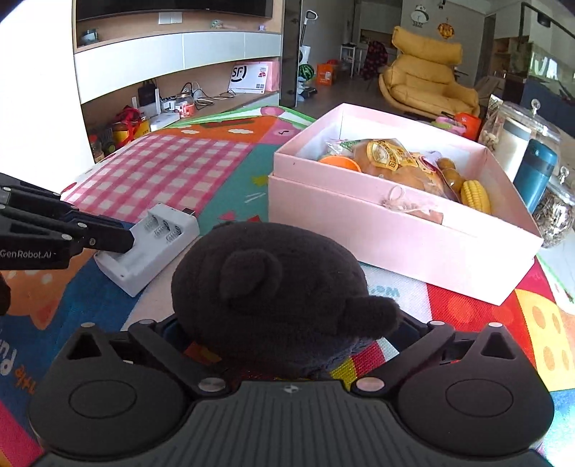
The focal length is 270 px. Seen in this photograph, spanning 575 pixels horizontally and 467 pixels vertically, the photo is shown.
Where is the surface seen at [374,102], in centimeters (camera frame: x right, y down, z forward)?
(101.7, -169.7, 283.1)

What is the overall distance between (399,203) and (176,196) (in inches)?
8.07

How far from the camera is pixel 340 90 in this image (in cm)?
329.6

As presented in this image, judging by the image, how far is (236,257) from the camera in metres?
0.096

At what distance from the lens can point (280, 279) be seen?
0.093 metres

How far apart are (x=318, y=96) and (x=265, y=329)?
333.5 cm

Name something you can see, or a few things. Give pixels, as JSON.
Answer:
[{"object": "teal flask", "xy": [536, 176]}]

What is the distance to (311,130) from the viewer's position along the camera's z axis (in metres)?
0.221

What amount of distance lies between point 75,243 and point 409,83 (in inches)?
86.37

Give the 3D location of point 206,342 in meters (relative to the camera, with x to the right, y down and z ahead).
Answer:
(-0.033, 0.039, 0.097)

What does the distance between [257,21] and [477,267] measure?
7.418 ft

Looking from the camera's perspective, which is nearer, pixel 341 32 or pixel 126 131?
pixel 126 131

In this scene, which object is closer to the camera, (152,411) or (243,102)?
(152,411)

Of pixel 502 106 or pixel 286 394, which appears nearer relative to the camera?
pixel 286 394

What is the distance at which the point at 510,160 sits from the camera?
39.1 centimetres

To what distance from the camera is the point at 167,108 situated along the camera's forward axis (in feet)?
4.446

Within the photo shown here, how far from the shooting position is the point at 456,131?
0.732m

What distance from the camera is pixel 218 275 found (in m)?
0.097
